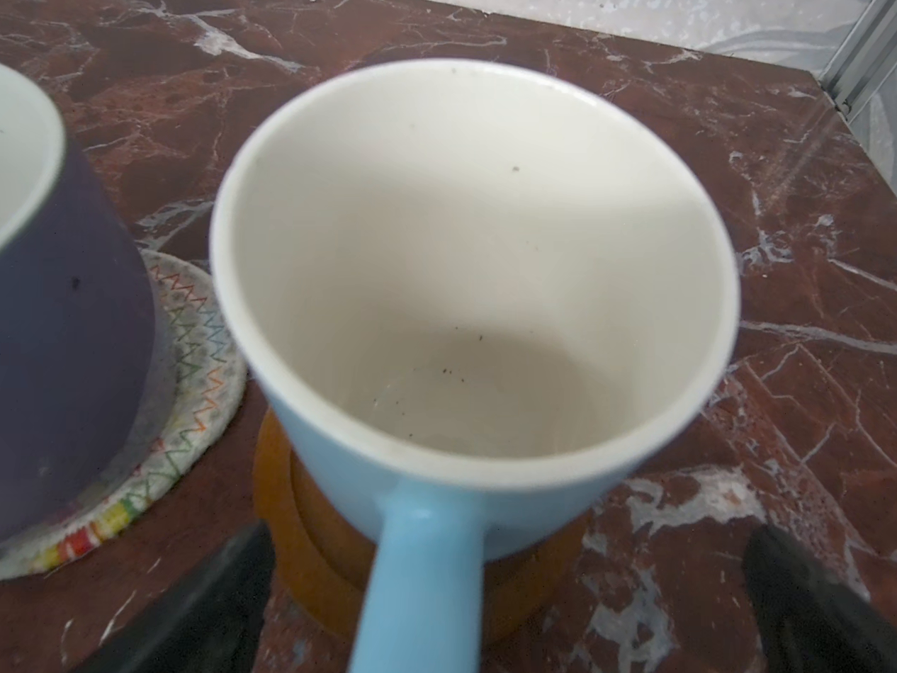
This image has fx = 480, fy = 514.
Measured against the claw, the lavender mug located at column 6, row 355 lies left.
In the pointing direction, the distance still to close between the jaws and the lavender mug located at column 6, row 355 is 0.012 m.
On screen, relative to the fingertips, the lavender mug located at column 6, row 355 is higher.
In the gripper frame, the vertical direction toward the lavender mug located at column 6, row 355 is up.
